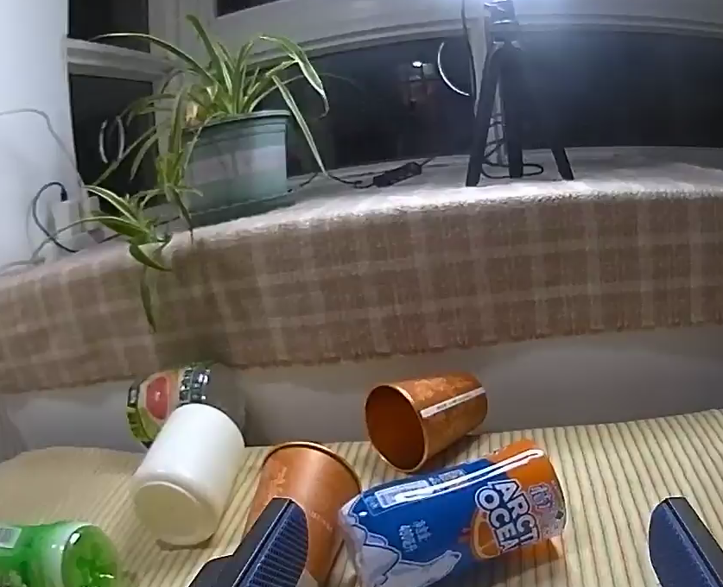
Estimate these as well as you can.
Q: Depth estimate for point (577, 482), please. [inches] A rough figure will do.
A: 13 in
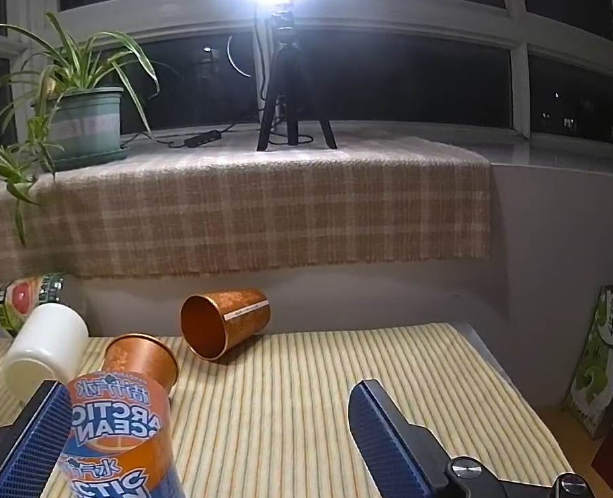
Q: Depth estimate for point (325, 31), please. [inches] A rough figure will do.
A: 45 in
